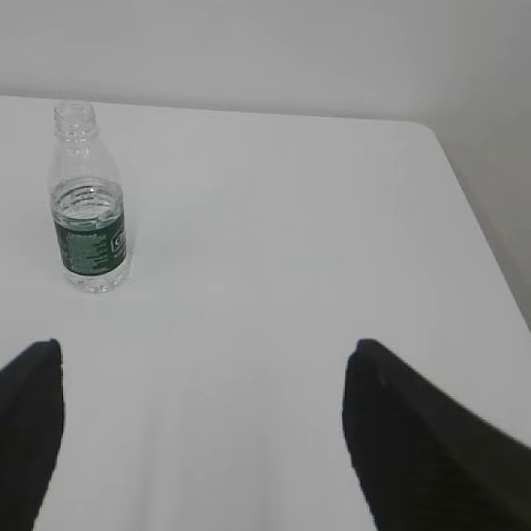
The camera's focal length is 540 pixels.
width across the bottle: 5.9 centimetres.
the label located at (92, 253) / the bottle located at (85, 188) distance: 6.0 centimetres.
